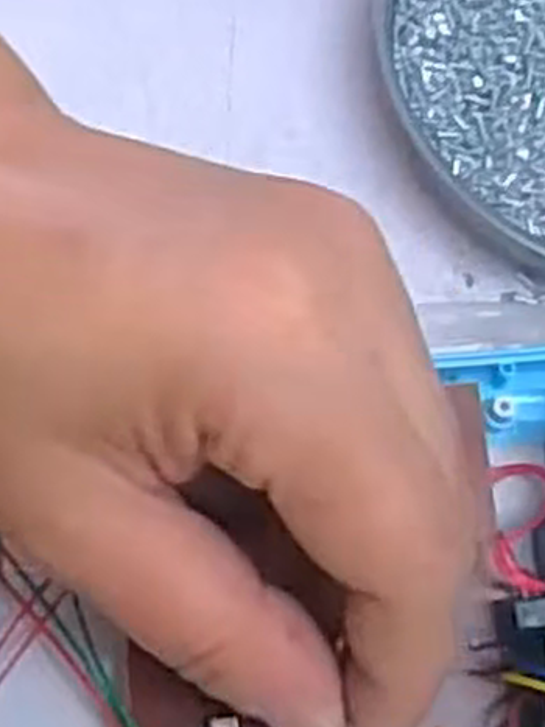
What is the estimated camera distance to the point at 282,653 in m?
0.19

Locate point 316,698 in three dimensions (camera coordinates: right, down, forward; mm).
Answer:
(7, 52, 192)

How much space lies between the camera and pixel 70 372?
17.4 centimetres

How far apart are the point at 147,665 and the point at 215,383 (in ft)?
0.27

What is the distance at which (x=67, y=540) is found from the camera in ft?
0.61

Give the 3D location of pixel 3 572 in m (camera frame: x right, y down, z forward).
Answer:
(-0.051, 0.039, 0.239)

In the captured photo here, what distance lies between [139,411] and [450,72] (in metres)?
0.16

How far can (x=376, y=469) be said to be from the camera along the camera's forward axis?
0.562 feet

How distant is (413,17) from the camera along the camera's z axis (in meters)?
0.30

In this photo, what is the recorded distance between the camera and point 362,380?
172 mm

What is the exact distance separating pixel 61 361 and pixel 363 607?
2.21 inches

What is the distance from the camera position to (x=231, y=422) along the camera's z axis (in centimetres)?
17.0

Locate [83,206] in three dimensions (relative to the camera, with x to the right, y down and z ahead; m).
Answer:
(-0.029, -0.025, 0.189)

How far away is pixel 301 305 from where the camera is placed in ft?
0.56

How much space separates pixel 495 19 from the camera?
0.30m

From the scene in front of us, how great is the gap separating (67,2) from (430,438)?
214 millimetres
